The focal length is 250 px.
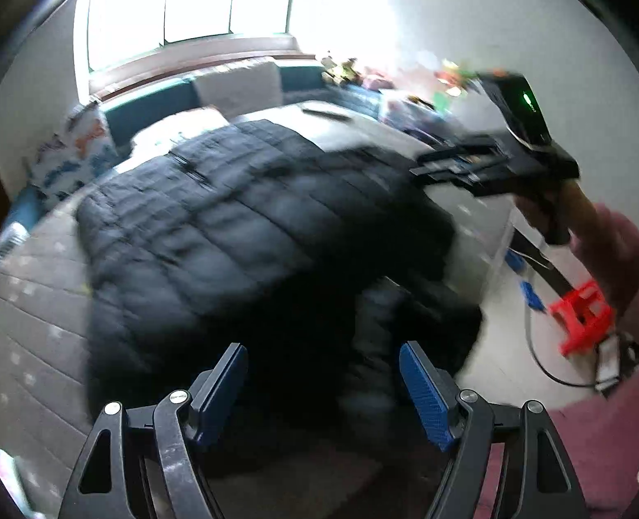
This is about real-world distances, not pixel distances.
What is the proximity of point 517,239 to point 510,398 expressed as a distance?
1.157 metres

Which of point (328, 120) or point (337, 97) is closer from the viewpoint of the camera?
point (328, 120)

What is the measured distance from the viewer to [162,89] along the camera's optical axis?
105.0cm

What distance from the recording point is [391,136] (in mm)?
538

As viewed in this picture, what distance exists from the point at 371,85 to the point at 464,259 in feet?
5.898

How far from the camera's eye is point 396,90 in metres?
1.549

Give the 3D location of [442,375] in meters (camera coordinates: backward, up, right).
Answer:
(-0.080, -0.043, 0.046)

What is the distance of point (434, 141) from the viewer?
125.2 cm

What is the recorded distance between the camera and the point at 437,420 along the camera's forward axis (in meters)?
0.064

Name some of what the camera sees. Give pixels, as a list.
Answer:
- pink sleeve (610, 255)

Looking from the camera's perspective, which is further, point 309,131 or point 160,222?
point 309,131

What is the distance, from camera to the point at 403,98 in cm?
130.4

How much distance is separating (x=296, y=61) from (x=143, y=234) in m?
2.111

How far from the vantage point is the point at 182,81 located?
1.107 meters

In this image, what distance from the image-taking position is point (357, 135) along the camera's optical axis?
1.667 feet

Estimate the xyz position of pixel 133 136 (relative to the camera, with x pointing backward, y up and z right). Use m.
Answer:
(-1.073, 0.757, -1.111)

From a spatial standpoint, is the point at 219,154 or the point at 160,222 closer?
the point at 160,222

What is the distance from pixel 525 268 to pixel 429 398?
192.6 centimetres
